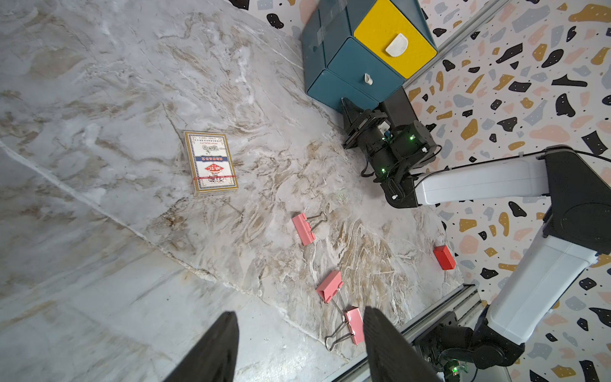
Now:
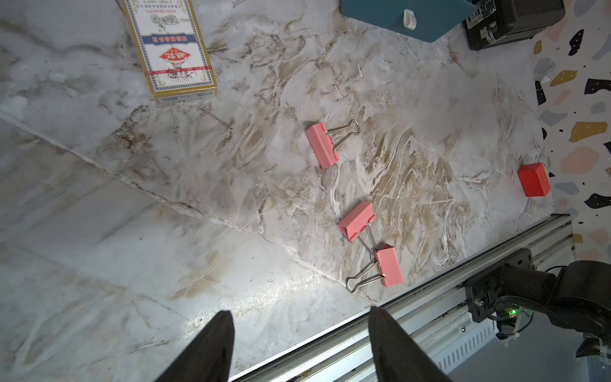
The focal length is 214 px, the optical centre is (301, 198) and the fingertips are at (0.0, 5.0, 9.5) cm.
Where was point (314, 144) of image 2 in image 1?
[298, 227]
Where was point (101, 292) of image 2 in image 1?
[126, 349]
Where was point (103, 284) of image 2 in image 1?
[129, 341]
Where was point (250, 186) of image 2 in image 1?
[253, 257]
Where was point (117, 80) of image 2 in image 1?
[170, 180]
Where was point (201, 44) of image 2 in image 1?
[231, 162]
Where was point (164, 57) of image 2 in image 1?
[207, 169]
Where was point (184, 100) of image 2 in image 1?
[213, 195]
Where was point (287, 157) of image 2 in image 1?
[280, 236]
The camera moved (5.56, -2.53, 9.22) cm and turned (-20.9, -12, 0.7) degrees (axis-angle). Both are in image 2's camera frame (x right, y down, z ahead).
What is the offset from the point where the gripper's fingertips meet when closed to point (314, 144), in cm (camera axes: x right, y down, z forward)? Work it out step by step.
In image 1: (298, 227)
Lens distortion: small
Corrected for the turn = (298, 227) rotated by (20.9, 12, -0.7) degrees = (344, 147)
Shift in x = 344 - 314 = 30 px
Pixels from centre = 344 - 301 = 43 px
Depth = (focal length · move right - pixels from centre · move ahead) / shift = (214 · 5.56 - 43 · 9.22) / 30 = (1189.84 - 396.46) / 30 = 793.38 / 30 = 26.4 cm
Right of the camera ≈ 1.5 cm
Down from the camera ≈ -6.3 cm
Offset = (right, down, depth) - fingertips = (1.5, -6.3, 26.4) - (0.0, 5.0, 9.5) = (1.5, -11.3, 16.9) cm
Is that point where the fingertips would close? no
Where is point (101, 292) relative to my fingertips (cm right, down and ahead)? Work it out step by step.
In image 1: (126, 349)
Lens distortion: small
Corrected for the turn = (126, 349) rotated by (20.9, 12, -0.7) degrees = (210, 244)
Shift in x = 210 - 101 = 109 px
Pixels from centre = 210 - 301 = -91 px
Depth = (focal length · move right - pixels from centre · move ahead) / shift = (214 · 5.56 - (-91) · 9.22) / 109 = (1189.84 - (-839.02)) / 109 = 2028.86 / 109 = 18.6 cm
Right of the camera ≈ -17.4 cm
Down from the camera ≈ 7.6 cm
Offset = (right, down, depth) - fingertips = (-17.4, 7.6, 18.6) - (0.0, 5.0, 9.5) = (-17.4, 2.6, 9.1) cm
Is that point where the fingertips would close? no
